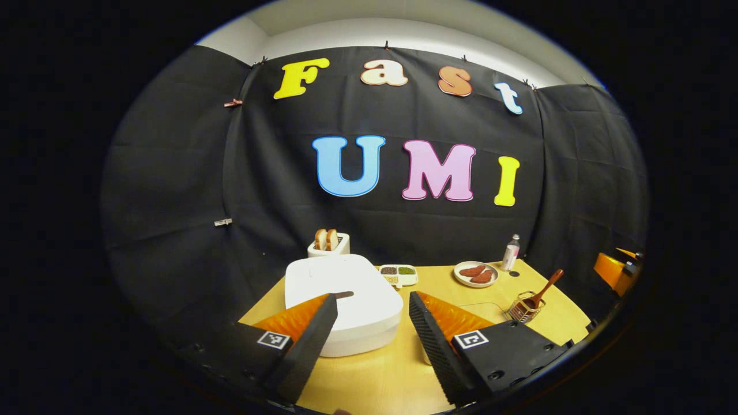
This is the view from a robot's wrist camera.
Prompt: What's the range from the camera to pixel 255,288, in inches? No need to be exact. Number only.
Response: 32

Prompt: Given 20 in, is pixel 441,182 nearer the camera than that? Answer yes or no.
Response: No.

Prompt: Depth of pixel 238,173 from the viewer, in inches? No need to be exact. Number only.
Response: 30

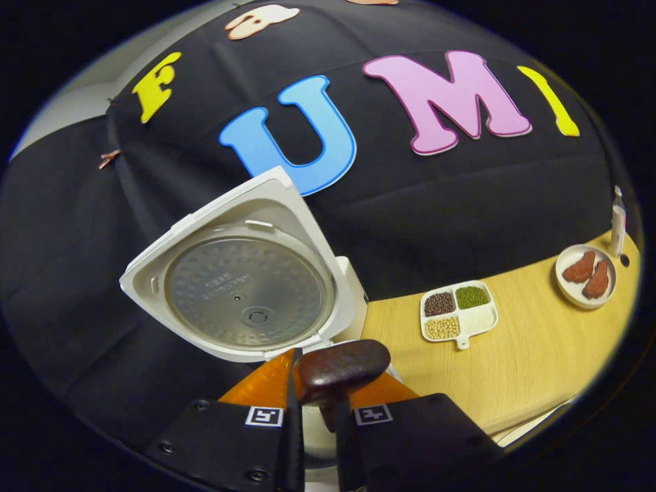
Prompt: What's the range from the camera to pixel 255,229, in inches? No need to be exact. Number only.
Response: 8

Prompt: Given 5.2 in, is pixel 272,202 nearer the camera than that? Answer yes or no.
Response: No.

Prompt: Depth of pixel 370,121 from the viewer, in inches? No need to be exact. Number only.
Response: 16

